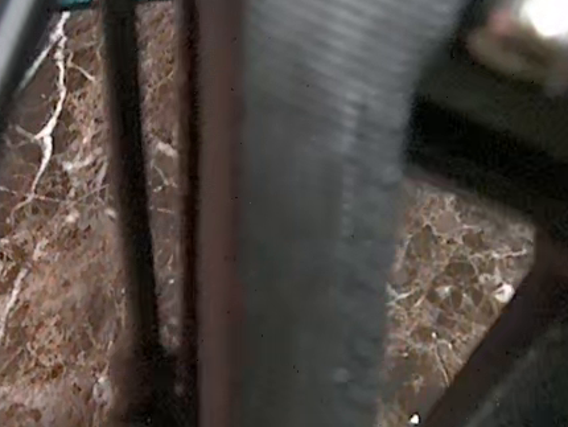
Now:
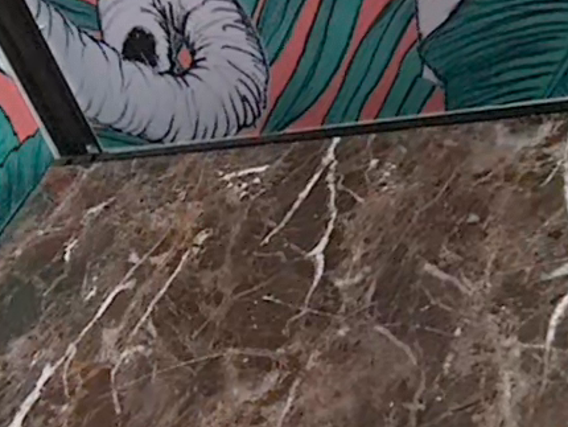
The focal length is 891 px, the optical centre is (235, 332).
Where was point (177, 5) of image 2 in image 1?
out of view
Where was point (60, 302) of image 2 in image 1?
out of view
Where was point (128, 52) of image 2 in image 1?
out of view
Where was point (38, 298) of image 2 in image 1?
out of view
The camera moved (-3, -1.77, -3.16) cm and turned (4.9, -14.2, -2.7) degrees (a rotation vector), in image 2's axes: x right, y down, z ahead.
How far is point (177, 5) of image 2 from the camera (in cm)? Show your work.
Match in image 1: out of view, so can't triangulate
Estimated depth ≈ 77.1 cm
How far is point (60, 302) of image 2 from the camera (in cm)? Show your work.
Match in image 1: out of view, so can't triangulate
Estimated depth ≈ 68.9 cm
